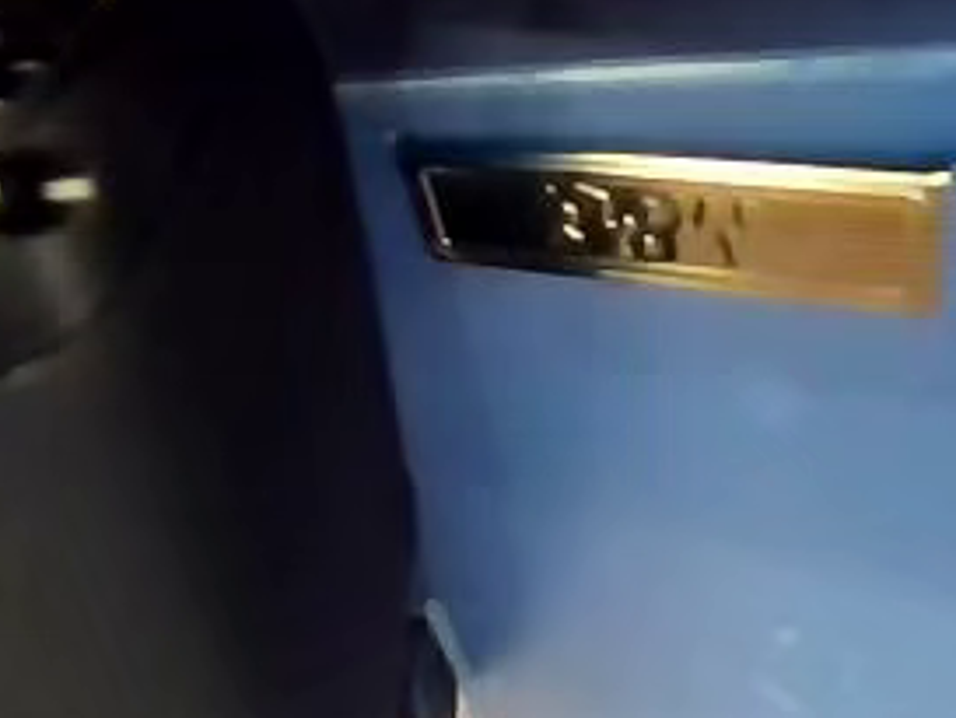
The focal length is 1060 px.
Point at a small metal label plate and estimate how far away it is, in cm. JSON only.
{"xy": [684, 232], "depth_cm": 6.3}
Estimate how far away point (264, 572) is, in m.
0.06
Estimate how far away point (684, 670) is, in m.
0.09
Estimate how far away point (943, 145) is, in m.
0.06
